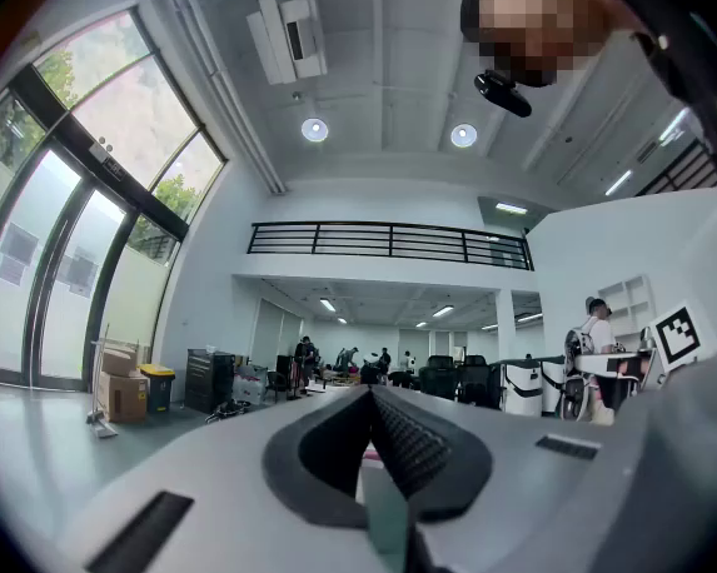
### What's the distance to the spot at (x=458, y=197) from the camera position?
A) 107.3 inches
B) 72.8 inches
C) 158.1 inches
C) 158.1 inches

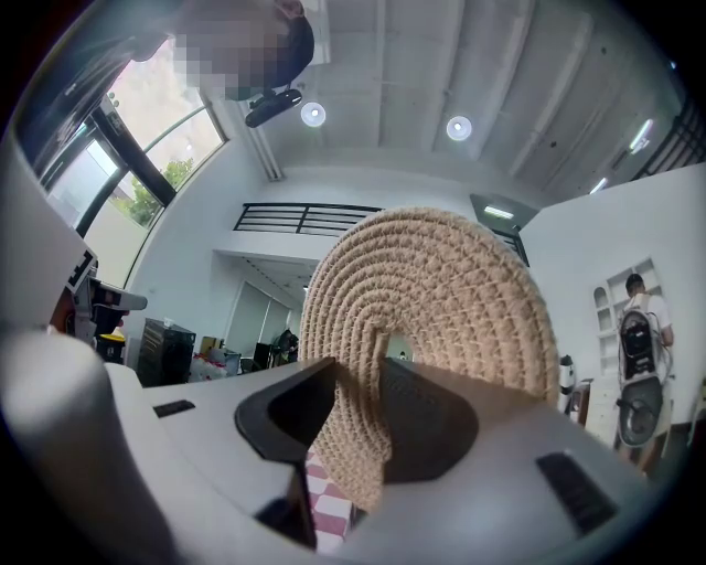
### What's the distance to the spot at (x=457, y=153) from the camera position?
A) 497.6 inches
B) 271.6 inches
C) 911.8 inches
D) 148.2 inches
D) 148.2 inches

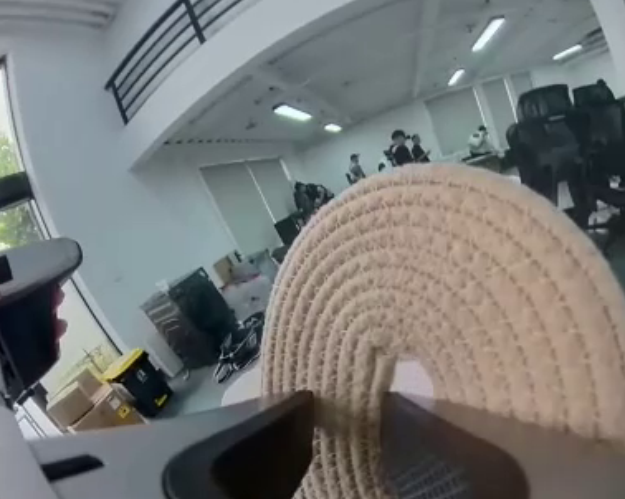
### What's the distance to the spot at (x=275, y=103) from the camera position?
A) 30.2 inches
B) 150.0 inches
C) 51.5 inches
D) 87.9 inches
B) 150.0 inches

